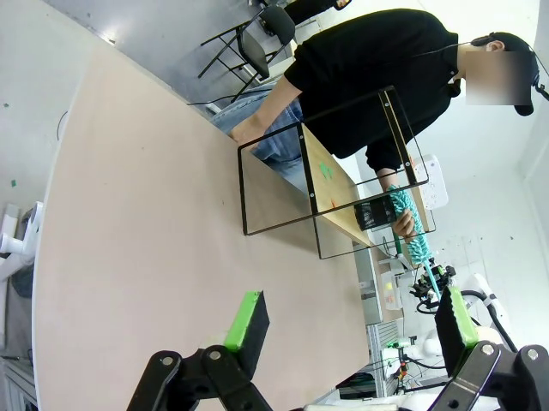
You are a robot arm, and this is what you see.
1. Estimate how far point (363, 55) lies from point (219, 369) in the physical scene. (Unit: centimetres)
91.9
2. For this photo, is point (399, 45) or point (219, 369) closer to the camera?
point (219, 369)
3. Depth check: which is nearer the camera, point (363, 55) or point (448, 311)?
point (448, 311)
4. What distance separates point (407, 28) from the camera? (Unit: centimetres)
73.8
